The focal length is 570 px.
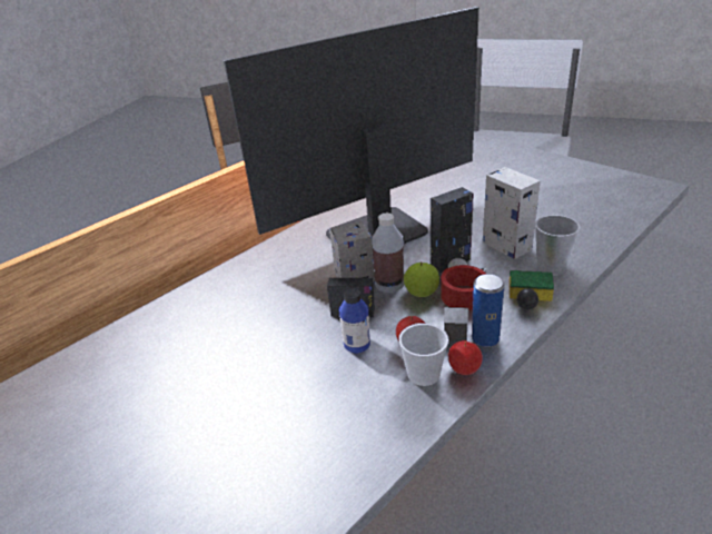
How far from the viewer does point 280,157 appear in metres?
1.191

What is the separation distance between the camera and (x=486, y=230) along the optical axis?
133.0 cm

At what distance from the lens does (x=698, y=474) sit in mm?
1578

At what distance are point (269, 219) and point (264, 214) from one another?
0.020m

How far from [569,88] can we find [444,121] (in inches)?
47.71

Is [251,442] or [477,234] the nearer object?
[251,442]

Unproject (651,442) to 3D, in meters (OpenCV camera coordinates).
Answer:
(0.870, 0.516, 1.676)

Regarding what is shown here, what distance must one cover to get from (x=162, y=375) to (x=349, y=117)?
2.144 feet

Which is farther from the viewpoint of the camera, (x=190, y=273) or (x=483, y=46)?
(x=483, y=46)

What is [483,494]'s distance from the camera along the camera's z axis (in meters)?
1.578

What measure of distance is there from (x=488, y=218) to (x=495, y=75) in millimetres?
1330

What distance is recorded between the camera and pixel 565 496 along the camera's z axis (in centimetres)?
155.3

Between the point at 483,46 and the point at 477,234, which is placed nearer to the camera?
the point at 477,234

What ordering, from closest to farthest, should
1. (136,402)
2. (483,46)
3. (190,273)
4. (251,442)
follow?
1. (251,442)
2. (136,402)
3. (190,273)
4. (483,46)

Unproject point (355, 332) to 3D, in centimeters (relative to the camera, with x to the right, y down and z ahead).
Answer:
(-0.1, 12.0, 104.5)

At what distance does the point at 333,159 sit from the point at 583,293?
60.2 centimetres

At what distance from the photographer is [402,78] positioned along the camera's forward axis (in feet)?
4.120

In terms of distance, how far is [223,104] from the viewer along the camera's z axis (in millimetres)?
2129

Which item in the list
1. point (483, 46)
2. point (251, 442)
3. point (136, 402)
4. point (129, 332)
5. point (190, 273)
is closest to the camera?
point (251, 442)

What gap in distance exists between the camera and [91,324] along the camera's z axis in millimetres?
1228

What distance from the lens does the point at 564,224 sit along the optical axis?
4.019ft

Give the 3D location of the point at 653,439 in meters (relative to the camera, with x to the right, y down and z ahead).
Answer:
(0.880, 0.512, 1.682)

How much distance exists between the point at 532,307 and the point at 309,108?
60.4 centimetres
